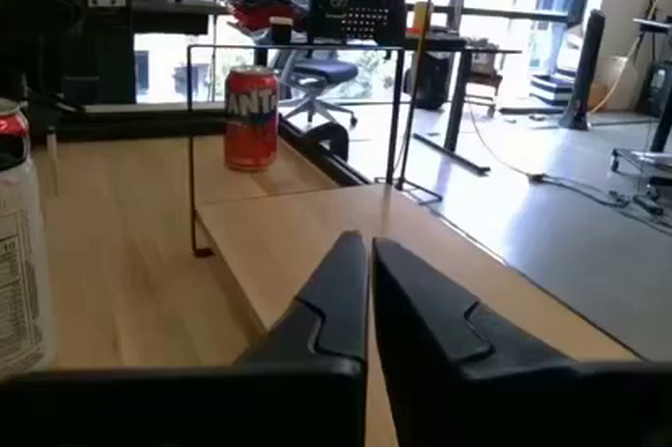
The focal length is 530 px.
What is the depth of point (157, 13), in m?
1.119
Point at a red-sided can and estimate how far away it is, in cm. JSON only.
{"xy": [249, 145], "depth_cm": 63.7}
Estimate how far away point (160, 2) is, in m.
1.125
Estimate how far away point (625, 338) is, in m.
1.820
